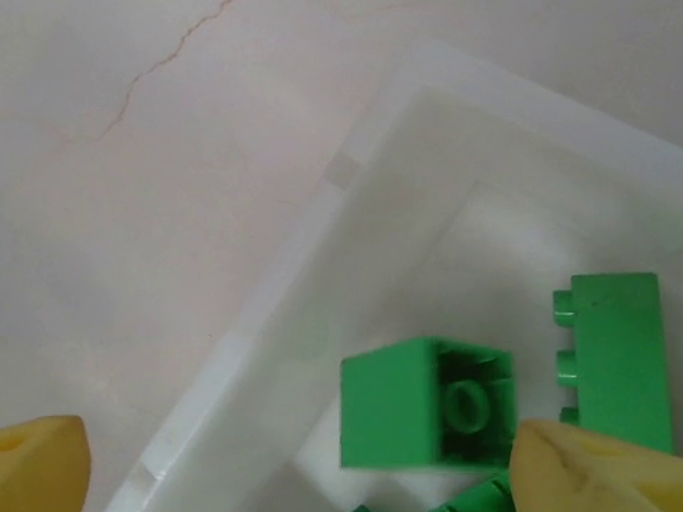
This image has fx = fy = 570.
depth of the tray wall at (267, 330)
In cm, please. About 13.1 cm.
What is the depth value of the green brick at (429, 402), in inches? About 6.0 in.
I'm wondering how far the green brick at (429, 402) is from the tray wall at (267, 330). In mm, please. About 50 mm.
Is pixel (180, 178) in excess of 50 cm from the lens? No.
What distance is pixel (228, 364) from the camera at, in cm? About 13.1 cm.
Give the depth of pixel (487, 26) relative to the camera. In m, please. About 0.200 m.
